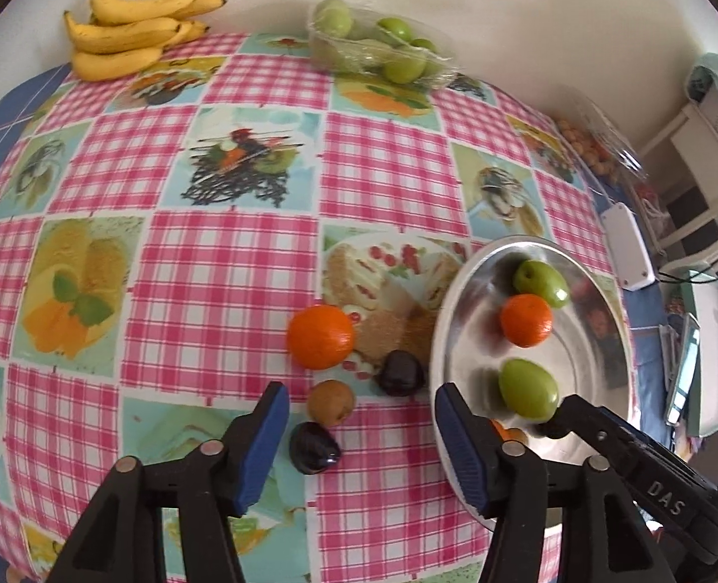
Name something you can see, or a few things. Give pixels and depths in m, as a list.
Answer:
- fruit pack (378, 48): 0.255 m
- tablecloth (233, 264): 0.187 m

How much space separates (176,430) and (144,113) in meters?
0.29

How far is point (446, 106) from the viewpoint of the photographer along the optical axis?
316 mm

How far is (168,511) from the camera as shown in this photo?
12.1 centimetres

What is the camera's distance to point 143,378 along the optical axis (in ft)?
0.48

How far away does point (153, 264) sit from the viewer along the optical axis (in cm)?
17.3

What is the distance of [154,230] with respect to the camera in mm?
181

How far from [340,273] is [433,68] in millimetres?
275

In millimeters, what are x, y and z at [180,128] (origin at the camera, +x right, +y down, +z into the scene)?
(-158, -148, 215)

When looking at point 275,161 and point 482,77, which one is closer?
point 275,161

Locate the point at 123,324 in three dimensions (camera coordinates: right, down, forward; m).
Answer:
(-0.150, 0.019, 0.155)

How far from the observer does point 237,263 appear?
0.619ft

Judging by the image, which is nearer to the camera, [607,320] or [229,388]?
[229,388]

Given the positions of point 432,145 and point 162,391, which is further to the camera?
point 432,145

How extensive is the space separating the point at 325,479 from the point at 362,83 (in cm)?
37.3

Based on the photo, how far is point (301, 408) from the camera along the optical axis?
16.8 cm

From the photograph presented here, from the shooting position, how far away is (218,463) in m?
0.06

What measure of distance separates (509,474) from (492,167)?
1.013 ft
